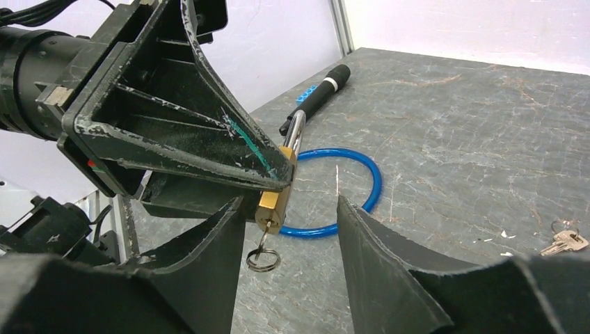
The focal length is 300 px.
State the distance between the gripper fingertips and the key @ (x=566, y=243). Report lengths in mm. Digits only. 293
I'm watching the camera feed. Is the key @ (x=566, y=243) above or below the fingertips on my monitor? below
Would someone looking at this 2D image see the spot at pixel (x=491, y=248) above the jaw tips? no
